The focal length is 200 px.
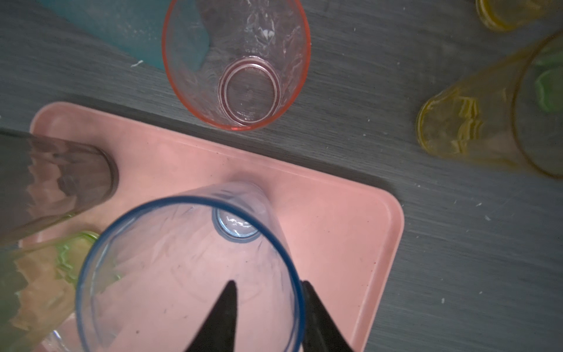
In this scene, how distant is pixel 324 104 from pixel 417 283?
0.213 metres

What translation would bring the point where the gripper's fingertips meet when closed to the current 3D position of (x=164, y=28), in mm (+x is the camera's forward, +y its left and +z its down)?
(10, 55, -124)

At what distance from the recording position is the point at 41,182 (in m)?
0.129

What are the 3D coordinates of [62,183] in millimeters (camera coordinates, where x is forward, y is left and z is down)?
(144, 153, 4)

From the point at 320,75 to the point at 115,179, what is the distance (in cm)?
23.0

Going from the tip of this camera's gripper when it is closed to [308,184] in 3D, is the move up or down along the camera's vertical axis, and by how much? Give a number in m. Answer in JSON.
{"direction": "up", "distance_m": 0.043}

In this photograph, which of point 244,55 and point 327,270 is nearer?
point 244,55

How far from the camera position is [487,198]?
210 millimetres

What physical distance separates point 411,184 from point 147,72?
0.962 feet

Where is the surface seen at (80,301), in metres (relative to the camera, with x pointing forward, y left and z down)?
(0.071, 0.069, 0.042)

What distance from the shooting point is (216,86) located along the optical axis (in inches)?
7.74

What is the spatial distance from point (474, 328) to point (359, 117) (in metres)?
0.264

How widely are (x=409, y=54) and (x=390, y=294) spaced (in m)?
0.240

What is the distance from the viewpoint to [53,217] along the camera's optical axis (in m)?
0.143

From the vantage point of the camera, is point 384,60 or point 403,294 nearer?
point 384,60

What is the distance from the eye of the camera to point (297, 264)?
0.711ft

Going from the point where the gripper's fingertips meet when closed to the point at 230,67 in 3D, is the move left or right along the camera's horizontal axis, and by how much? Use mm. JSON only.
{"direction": "left", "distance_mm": 40}

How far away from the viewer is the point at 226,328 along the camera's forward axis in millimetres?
70

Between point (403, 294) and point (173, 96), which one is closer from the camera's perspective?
point (173, 96)

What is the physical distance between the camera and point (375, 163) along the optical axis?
0.206 meters

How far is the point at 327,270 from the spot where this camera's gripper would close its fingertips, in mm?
146

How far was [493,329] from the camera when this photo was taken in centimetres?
22.6

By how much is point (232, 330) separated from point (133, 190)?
18.8 cm

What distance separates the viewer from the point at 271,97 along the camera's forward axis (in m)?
0.197

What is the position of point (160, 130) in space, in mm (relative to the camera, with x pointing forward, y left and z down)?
(197, 110, -44)
